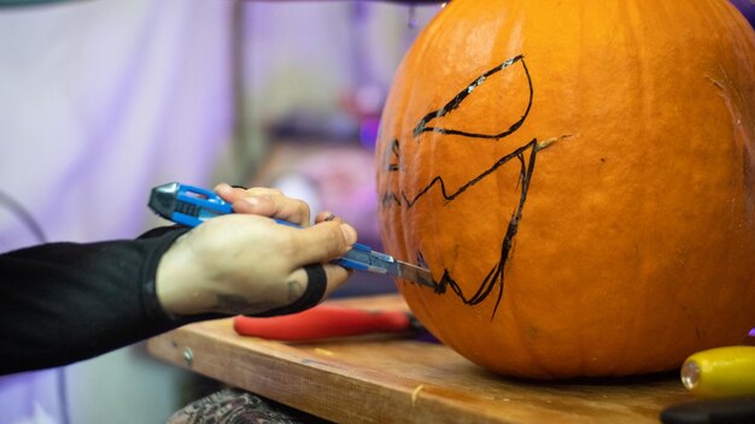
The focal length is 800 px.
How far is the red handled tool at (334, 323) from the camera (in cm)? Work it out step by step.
Opposite edges: (234, 331), (407, 314)
True span parallel to the image plane ≈ 21.3 cm
Apparent span = √((407 - 234)² + (331 - 314)²) = 174 px
Distance = focal length · true span / apparent span = 800 · 21.3 / 174 = 97.9 cm
